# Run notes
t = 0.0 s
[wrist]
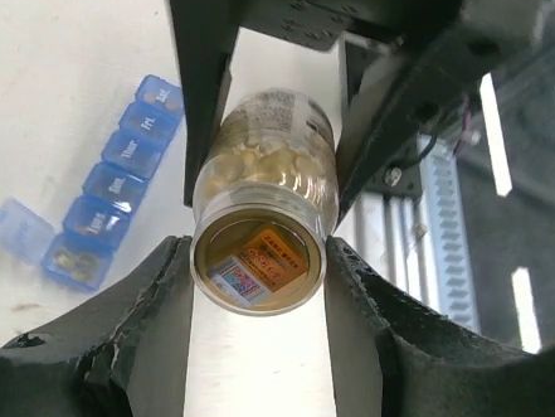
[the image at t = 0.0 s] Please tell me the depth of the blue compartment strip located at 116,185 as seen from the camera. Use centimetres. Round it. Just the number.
34

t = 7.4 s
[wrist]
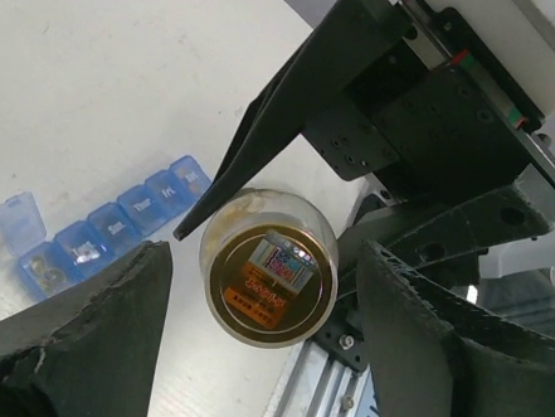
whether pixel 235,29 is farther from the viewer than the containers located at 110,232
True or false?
True

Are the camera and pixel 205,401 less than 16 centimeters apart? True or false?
False

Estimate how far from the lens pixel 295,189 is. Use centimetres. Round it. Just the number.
52

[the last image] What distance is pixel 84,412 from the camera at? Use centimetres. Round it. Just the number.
8

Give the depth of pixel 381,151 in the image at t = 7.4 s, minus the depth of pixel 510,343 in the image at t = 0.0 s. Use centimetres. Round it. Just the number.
-24

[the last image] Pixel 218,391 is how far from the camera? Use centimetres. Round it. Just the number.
40

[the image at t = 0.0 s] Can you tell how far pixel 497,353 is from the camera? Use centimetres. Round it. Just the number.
7

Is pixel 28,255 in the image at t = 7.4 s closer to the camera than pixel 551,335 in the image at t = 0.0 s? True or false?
True

